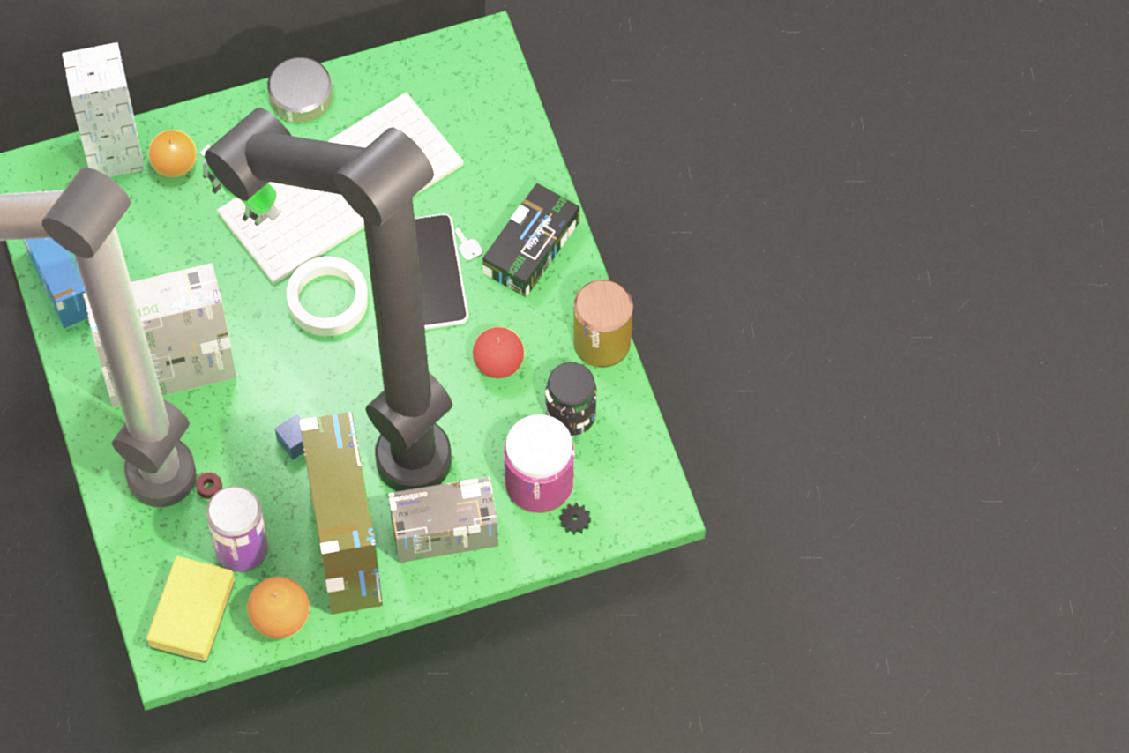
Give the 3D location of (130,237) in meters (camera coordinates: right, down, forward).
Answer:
(-0.565, -0.181, 4.317)

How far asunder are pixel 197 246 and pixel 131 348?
527 millimetres

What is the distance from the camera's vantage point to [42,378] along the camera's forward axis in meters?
4.978

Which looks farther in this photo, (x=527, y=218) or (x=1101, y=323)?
(x=1101, y=323)

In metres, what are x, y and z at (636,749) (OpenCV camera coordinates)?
(0.102, 0.531, 4.723)

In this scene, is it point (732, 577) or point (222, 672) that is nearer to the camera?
point (222, 672)

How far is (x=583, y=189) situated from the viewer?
16.811ft

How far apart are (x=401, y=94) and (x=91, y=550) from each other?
0.904 metres

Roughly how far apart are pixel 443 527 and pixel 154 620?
369 mm

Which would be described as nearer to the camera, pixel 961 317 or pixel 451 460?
pixel 451 460

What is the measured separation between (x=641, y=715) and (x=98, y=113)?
120.3 centimetres

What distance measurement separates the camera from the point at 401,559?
410.7 centimetres

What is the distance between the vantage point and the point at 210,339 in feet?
13.509

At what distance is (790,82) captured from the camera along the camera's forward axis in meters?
5.209

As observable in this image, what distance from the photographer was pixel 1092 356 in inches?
196.84

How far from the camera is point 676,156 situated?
515.0 centimetres

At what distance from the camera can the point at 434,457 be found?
4142 mm

